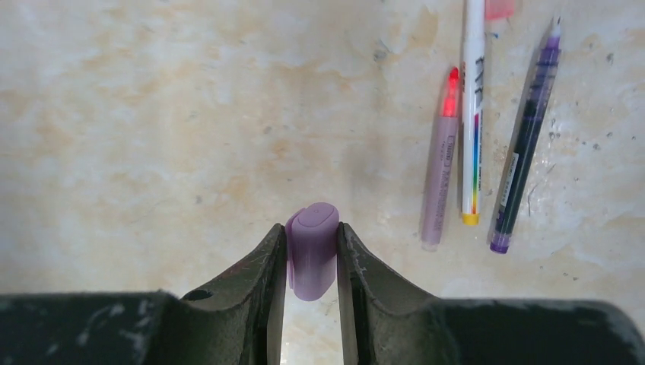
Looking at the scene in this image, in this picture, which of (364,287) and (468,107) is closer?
(364,287)

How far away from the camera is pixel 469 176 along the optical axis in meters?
0.180

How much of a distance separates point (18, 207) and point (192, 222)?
21.6 centimetres

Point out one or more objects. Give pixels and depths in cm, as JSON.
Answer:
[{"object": "dark purple pen", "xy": [524, 152], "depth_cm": 17.0}, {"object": "white pen", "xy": [473, 114], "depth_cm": 17.2}, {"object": "lilac cap", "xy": [311, 255], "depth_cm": 13.3}, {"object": "pinkish pen", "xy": [440, 179], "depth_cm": 18.6}]

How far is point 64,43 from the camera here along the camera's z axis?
0.257 meters

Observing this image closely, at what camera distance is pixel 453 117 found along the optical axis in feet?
0.575

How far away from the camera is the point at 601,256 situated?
179 mm

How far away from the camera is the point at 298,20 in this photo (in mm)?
196

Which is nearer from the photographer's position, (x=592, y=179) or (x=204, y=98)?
(x=592, y=179)

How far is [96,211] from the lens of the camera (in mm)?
296

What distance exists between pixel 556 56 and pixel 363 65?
96 millimetres

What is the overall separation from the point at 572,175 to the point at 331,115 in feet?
0.449

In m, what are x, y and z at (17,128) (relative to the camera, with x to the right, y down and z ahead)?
(-0.282, -0.052, 0.300)

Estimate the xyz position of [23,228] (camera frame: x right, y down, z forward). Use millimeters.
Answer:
(-312, 45, 338)

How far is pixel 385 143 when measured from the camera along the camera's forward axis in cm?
20.0

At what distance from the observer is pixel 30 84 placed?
0.920 feet

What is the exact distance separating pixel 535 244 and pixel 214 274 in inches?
9.10

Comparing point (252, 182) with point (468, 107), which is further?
point (252, 182)
